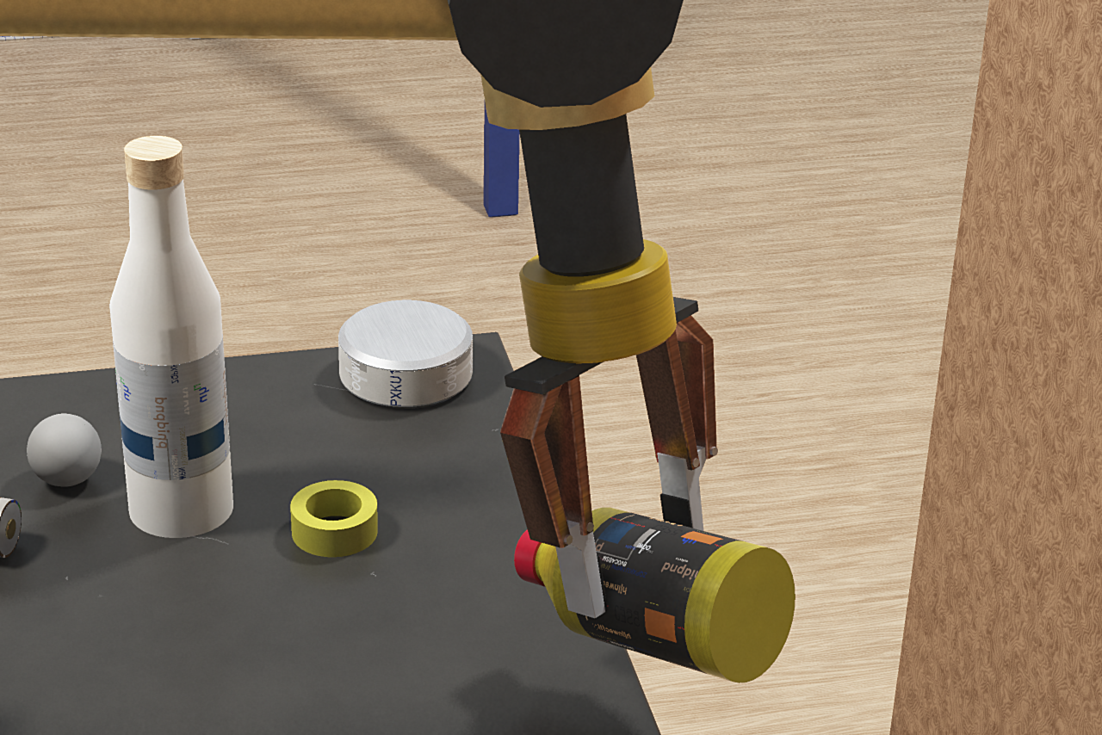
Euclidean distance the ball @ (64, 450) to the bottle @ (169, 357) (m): 0.12
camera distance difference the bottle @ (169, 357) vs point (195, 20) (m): 0.28
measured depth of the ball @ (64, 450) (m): 1.26
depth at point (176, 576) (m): 1.21
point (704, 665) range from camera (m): 1.03
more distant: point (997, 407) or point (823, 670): point (823, 670)
